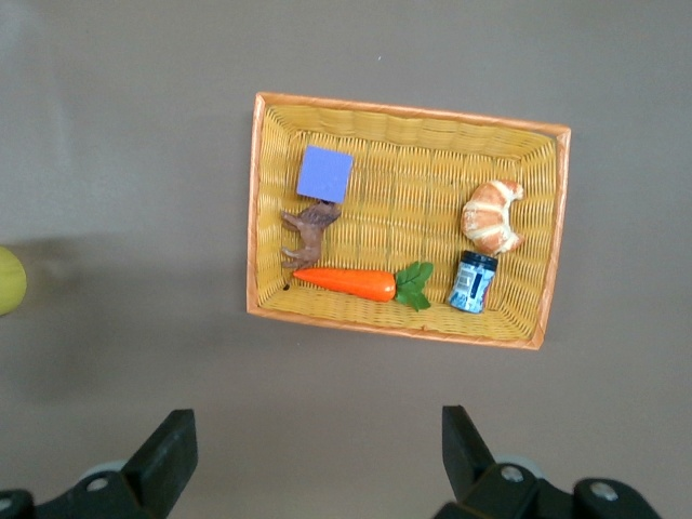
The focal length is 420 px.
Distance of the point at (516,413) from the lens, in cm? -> 61.7
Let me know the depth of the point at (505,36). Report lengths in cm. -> 55.8
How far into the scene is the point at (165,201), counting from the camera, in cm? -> 60.0
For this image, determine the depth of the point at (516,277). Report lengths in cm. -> 58.1
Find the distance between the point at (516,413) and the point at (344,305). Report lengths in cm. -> 30.7
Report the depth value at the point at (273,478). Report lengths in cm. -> 64.0
